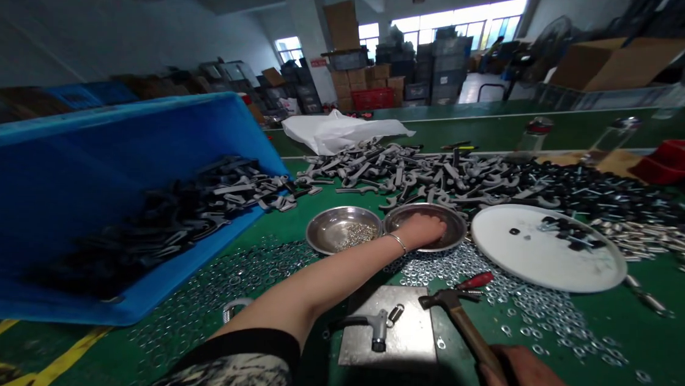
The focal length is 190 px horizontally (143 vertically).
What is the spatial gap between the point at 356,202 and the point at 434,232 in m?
0.323

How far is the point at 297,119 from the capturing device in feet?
3.932

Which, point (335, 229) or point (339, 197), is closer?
point (335, 229)

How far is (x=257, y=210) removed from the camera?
690 mm

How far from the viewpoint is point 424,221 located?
1.289 feet

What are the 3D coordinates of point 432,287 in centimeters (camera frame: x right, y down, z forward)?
(17.8, 25.0, 33.3)

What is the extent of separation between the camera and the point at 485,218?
41.6 cm

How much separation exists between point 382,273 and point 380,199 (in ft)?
1.026

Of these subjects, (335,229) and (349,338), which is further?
(335,229)

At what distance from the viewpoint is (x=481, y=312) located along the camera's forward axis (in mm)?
279

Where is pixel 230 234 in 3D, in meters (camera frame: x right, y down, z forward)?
(-0.319, 0.166, 0.607)

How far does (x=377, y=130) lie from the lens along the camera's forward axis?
0.975 m

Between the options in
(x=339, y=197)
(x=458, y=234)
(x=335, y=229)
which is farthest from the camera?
(x=339, y=197)

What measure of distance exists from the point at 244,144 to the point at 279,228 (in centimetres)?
37.3

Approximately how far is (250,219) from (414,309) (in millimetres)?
567

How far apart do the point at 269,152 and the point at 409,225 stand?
567mm

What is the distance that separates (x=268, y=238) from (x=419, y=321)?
45.4 centimetres

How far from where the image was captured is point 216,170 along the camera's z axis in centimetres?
70.0

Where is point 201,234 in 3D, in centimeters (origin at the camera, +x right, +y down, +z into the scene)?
(-39.0, 16.3, 60.0)

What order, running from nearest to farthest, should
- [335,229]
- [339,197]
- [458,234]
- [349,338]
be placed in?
[349,338], [458,234], [335,229], [339,197]

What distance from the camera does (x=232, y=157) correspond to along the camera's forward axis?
72.9 centimetres

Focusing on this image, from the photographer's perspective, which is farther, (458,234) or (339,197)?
(339,197)

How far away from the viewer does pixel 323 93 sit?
4297mm
